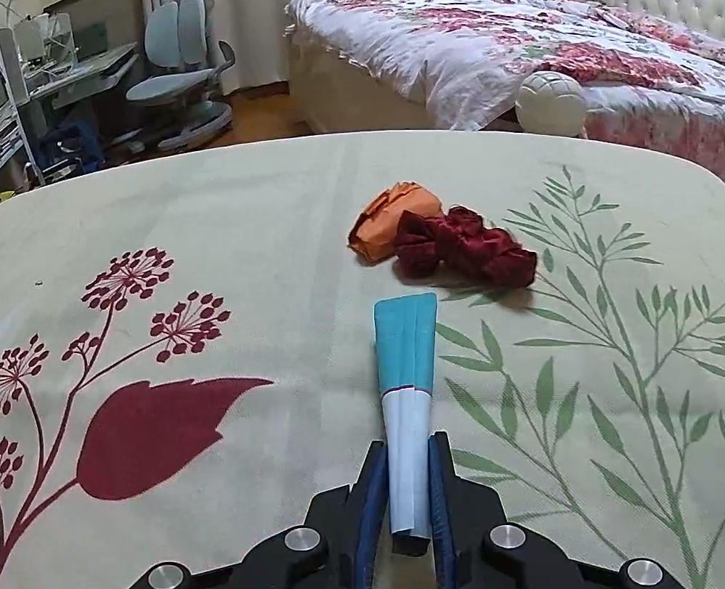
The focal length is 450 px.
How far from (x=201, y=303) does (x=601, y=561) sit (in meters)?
0.198

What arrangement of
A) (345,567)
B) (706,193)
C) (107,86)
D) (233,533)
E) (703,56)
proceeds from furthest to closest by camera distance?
(107,86)
(703,56)
(706,193)
(233,533)
(345,567)

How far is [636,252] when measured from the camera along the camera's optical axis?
0.709ft

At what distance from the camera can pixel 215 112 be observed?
2209 millimetres

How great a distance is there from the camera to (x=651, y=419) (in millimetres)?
138

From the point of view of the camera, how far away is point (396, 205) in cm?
22.5

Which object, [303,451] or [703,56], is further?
[703,56]

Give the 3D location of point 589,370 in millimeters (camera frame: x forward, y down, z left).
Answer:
(158, 29, -89)

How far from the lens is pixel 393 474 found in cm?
11.2

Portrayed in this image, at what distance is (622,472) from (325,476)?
102 millimetres

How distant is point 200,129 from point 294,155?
2.073 m

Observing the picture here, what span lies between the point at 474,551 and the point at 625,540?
82 mm

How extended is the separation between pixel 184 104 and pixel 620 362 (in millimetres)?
2670

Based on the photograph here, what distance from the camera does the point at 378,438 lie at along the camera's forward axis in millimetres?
145

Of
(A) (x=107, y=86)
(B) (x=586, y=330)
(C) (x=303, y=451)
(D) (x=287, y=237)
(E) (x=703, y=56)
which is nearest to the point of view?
(C) (x=303, y=451)

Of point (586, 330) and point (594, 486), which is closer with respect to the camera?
point (594, 486)

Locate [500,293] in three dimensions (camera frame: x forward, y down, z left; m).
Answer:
(0.196, -0.001, -0.062)

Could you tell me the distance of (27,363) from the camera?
0.607ft

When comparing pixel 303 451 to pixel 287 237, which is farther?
pixel 287 237

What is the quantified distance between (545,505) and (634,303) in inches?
4.61

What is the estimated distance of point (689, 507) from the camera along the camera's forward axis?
0.110m

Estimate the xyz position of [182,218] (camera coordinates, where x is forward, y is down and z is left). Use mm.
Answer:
(272, -51, 117)

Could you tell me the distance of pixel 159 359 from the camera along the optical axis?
0.180 metres
